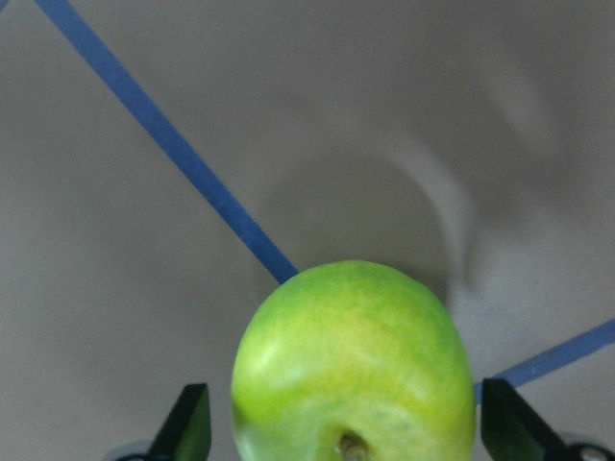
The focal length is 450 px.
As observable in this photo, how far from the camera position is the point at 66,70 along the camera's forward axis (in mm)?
166

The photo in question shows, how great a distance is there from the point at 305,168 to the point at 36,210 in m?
0.119

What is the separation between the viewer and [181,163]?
6.77 inches

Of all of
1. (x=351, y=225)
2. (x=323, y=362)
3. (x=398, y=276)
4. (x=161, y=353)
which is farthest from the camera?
(x=161, y=353)

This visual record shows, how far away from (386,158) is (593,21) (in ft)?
0.241

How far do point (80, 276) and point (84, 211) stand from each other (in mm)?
32

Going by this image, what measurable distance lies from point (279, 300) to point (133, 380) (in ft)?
0.395

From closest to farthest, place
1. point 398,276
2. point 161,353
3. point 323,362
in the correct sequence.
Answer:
1. point 323,362
2. point 398,276
3. point 161,353

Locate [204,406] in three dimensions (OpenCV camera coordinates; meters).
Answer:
(-0.033, 0.055, 0.140)

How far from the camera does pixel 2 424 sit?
0.815 feet

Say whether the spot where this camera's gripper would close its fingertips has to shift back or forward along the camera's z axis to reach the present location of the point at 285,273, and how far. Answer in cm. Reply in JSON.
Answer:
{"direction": "forward", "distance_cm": 2.2}

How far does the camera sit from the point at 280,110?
15.8 centimetres

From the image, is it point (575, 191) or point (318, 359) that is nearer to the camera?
point (318, 359)

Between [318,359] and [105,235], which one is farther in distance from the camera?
[105,235]

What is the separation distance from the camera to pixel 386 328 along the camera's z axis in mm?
122

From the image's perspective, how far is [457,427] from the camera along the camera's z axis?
0.120 m

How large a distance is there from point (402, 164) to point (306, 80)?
0.044 metres

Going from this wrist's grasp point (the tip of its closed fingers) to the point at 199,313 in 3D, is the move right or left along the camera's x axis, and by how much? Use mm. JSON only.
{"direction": "left", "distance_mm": 60}

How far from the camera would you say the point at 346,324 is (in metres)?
0.122

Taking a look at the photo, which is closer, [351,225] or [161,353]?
[351,225]

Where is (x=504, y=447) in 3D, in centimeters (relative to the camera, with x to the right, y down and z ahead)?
(5.6, 6.3, 12.9)

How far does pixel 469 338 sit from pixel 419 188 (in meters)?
0.066

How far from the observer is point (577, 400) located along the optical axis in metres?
0.182

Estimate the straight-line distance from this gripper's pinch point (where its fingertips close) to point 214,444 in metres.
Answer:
0.102

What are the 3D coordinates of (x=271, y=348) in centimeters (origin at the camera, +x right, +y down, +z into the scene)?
(-1.1, 3.3, 12.7)

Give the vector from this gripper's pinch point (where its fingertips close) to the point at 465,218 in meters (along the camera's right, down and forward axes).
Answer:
(0.045, -0.062, 0.002)

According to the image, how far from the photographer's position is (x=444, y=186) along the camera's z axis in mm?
159
